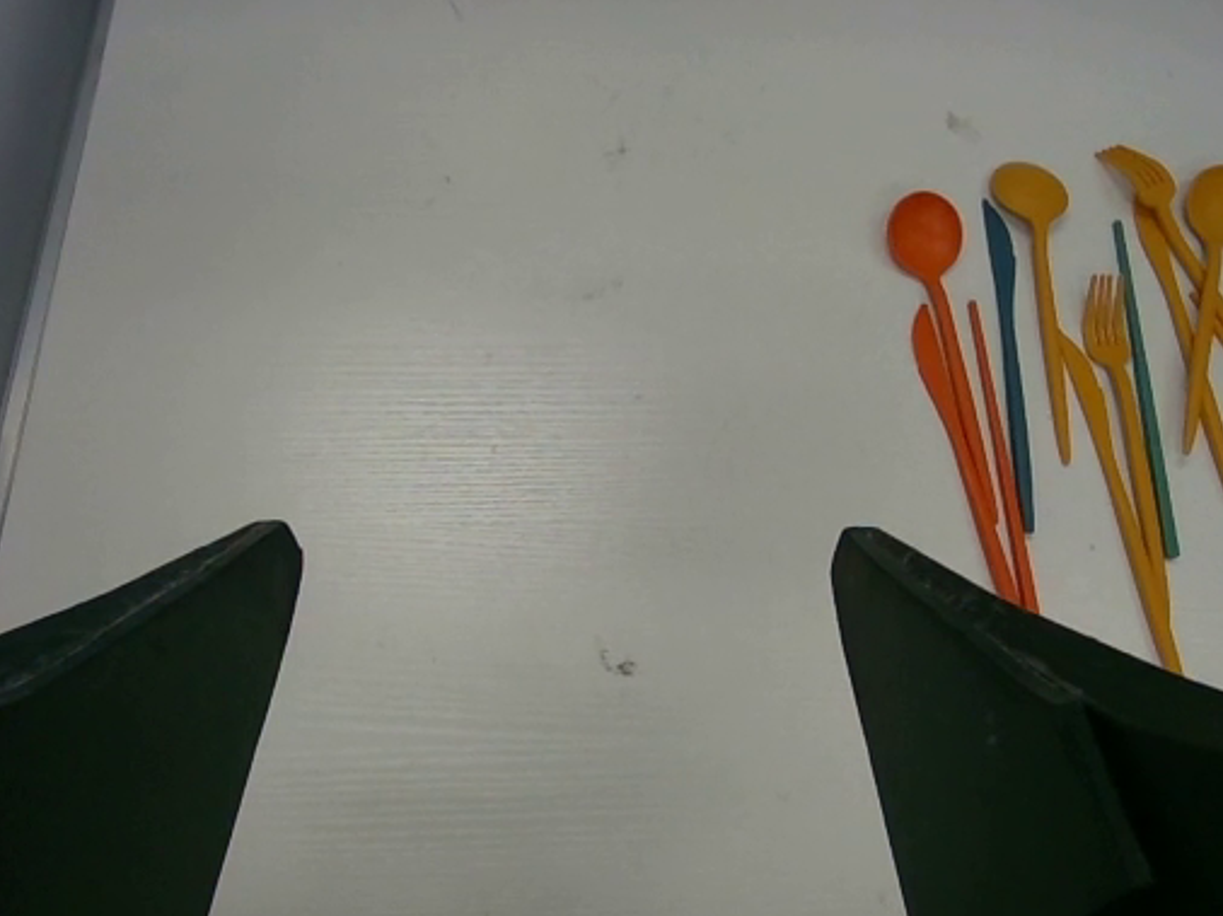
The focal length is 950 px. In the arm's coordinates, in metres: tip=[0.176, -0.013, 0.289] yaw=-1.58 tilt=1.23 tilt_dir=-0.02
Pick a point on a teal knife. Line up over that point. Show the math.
Teal knife: pixel (1004, 264)
Going straight down, the gripper lands at: (551, 695)
Error right in the image ≈ 0.234 m
Error up in the image ≈ 0.223 m
Image right, in the arm's axes = (cos(yaw), sin(yaw)) = (cos(-1.58), sin(-1.58)) = (-0.009, -1.000)
Image up, in the arm's axes = (-sin(yaw), cos(yaw)) = (1.000, -0.009)
Move = error right × image right + error up × image up = 0.234 × (-0.009, -1.000) + 0.223 × (1.000, -0.009) = (0.221, -0.236) m
Goal = tip + move = (0.176, -0.013) + (0.221, -0.236) = (0.397, -0.249) m
Length of the move = √(0.221² + (-0.236)²) = 0.323 m
Lined up before moving (within 0.02 m)? 0.323 ≥ 0.02, so no
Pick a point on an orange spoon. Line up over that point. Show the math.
Orange spoon: pixel (924, 221)
Going straight down, the gripper lands at: (551, 695)
Error right in the image ≈ 0.187 m
Error up in the image ≈ 0.238 m
Image right, in the arm's axes = (cos(yaw), sin(yaw)) = (cos(-1.58), sin(-1.58)) = (-0.009, -1.000)
Image up, in the arm's axes = (-sin(yaw), cos(yaw)) = (1.000, -0.009)
Move = error right × image right + error up × image up = 0.187 × (-0.009, -1.000) + 0.238 × (1.000, -0.009) = (0.236, -0.189) m
Goal = tip + move = (0.176, -0.013) + (0.236, -0.189) = (0.412, -0.202) m
Length of the move = √(0.236² + (-0.189)²) = 0.302 m
Lined up before moving (within 0.02 m)? 0.302 ≥ 0.02, so no
